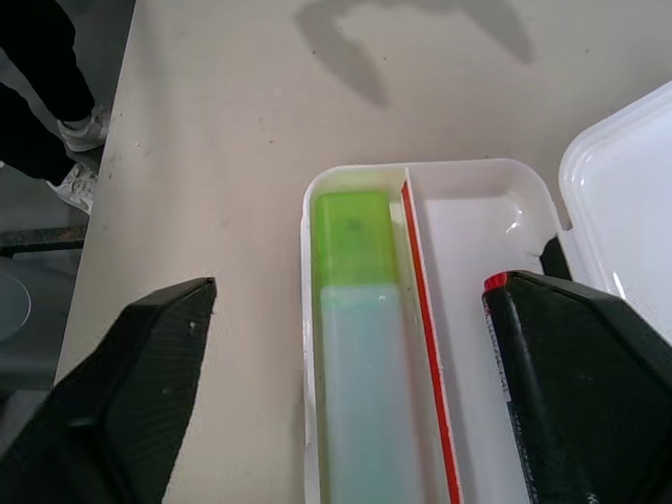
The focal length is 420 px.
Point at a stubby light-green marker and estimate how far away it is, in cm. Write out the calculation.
Pixel: (357, 316)
Edges: (316, 350), (404, 345)
Apparent size = √((404 − 316)² + (350 − 345)²) = 88 px
Real size ≈ 3.1 cm
Depth = focal length × real size ÷ apparent size = 420 × 3.1 ÷ 88 = 14.8 cm
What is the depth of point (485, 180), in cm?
17.1
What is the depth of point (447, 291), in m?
0.159
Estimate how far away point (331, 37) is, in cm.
21.7
